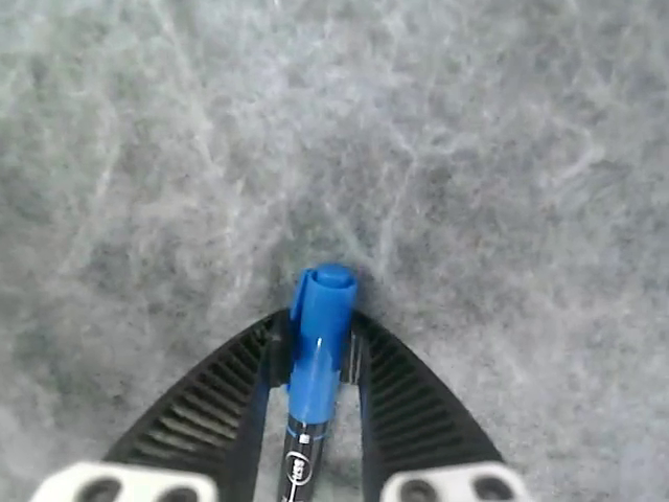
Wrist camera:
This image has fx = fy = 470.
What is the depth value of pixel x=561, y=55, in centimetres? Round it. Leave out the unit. 10
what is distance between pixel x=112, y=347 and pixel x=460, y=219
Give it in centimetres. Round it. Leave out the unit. 9
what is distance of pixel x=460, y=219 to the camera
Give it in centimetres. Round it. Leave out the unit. 11
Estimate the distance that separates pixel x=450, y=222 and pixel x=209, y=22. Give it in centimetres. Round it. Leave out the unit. 7
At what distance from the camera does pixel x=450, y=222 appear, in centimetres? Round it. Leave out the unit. 11
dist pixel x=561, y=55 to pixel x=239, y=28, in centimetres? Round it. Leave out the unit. 7
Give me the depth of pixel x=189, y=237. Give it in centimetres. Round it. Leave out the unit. 11
